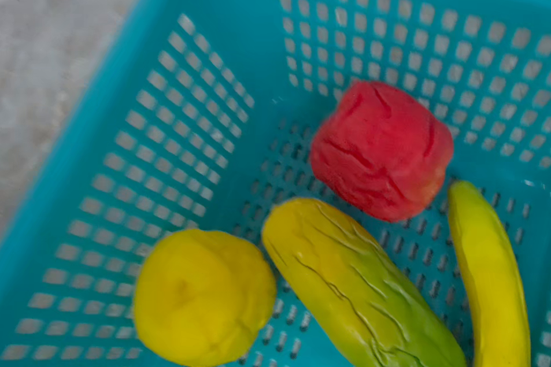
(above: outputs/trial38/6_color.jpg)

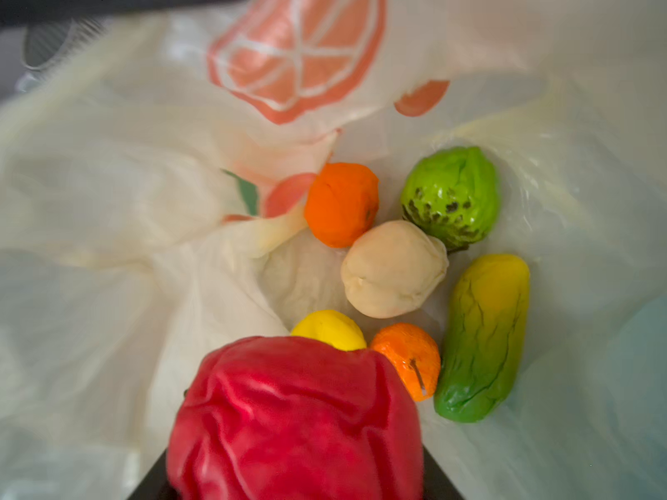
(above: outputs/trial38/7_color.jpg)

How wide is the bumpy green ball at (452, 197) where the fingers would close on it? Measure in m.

0.068

